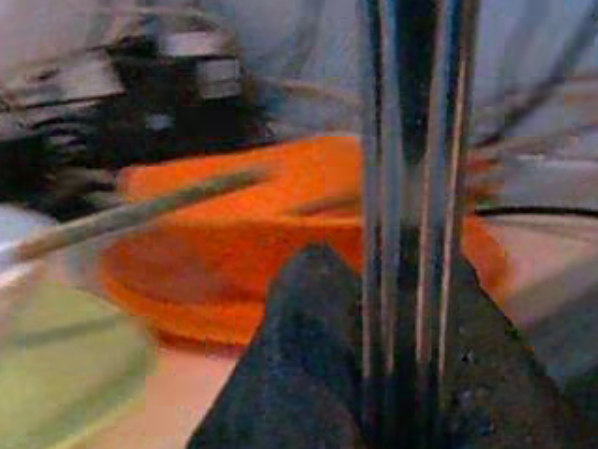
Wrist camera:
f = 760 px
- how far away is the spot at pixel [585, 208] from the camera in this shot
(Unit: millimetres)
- 475 mm
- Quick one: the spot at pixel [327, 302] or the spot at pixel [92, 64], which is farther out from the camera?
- the spot at pixel [92, 64]
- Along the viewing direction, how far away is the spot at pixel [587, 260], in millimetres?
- 412 mm
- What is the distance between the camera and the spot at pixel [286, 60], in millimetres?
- 696 mm
